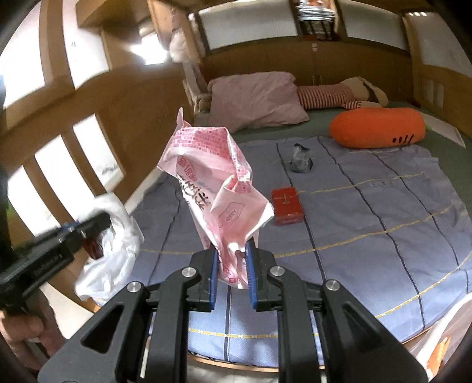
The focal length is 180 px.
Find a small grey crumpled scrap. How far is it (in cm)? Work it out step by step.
Position in the image: (301, 161)
Endpoints: (299, 173), (305, 146)
Span in pixels = sqrt((305 - 299)^2 + (173 - 146)^2) = 28 px
Actual span: about 7.4 cm
Distance from the camera = focal length * actual span / span in pixels = 180 * 7.4 / 28 = 47.6 cm
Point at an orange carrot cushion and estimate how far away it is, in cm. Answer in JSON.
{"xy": [378, 127], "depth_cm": 42.6}
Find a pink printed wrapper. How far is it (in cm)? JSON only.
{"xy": [212, 188], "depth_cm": 10.7}
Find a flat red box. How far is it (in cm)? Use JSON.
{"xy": [288, 206], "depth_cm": 36.6}
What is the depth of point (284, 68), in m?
1.08
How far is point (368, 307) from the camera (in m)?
0.18
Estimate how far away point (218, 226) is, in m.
0.10
